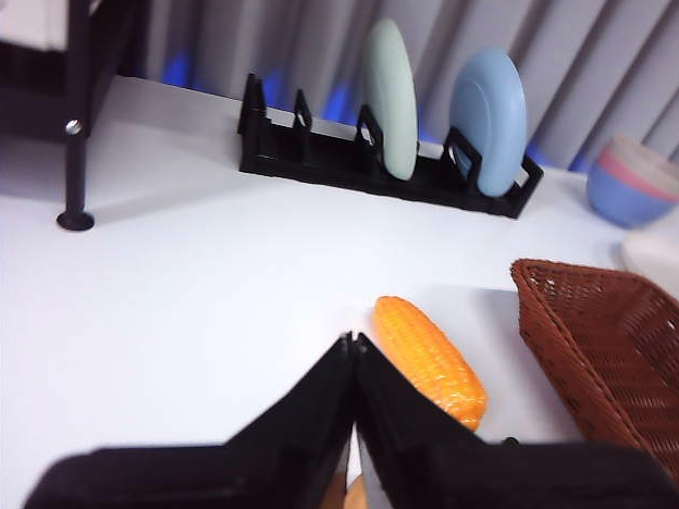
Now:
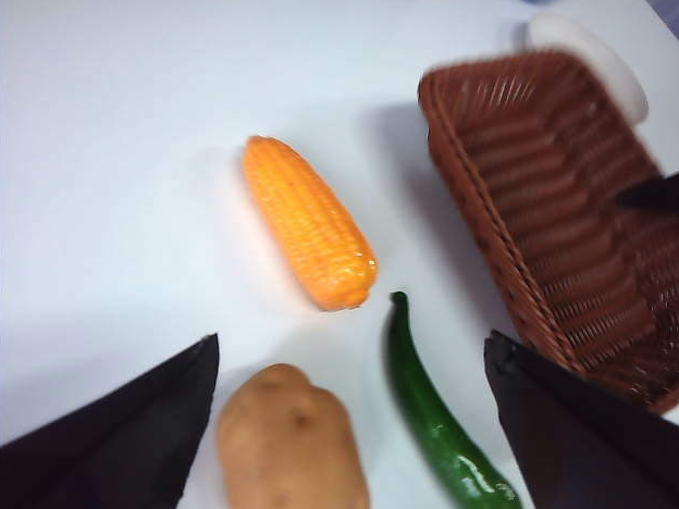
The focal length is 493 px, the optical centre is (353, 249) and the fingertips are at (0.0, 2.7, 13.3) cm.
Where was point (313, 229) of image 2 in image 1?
[428, 358]
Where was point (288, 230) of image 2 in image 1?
[407, 360]
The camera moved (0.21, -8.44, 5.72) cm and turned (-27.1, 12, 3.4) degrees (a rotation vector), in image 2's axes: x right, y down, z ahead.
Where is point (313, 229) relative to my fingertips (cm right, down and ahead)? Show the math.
Same point in image 1: (428, 358)
Lens distortion: small
With the camera's turn undone = (428, 358) rotated by (27.1, -12, -3.4) degrees = (322, 118)
Disparity in y = 118 - 229 = -111 px
Pixels from centre = 118 - 249 = -131 px
Depth = (focal length × move down - pixels from centre × move ahead) / disparity = (493 × (-8.44) - (-131) × 5.72) / (-111) = (-4160.92 - (-749.32)) / (-111) = -3411.6 / (-111) = 30.7 cm
Right of the camera = (x - centre x) × depth / focal length = (313 - 353) × 30.7 / 493 = -2.5 cm
Down from the camera = (y - centre y) × depth / focal length = (229 - 249) × 30.7 / 493 = -1.2 cm
From the fingertips = (right, down, depth) - fingertips = (-2.5, -1.2, 30.7) - (0.0, 2.7, 13.3) = (-2.5, -3.9, 17.4) cm
Between the fingers? no
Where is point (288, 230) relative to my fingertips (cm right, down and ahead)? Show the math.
Same point in image 1: (407, 360)
Lens distortion: small
With the camera's turn undone = (407, 360) rotated by (27.1, -12, -3.4) degrees = (301, 121)
Disparity in y = 121 - 230 = -109 px
Pixels from centre = 121 - 249 = -128 px
Depth = (focal length × move down - pixels from centre × move ahead) / disparity = (493 × (-8.44) - (-128) × 5.72) / (-109) = (-4160.92 - (-732.16)) / (-109) = -3428.76 / (-109) = 31.5 cm
Right of the camera = (x - centre x) × depth / focal length = (288 - 353) × 31.5 / 493 = -4.2 cm
Down from the camera = (y - centre y) × depth / focal length = (230 - 249) × 31.5 / 493 = -1.2 cm
From the fingertips = (right, down, depth) - fingertips = (-4.2, -1.2, 31.5) - (0.0, 2.7, 13.3) = (-4.2, -3.9, 18.2) cm
Between the fingers? no
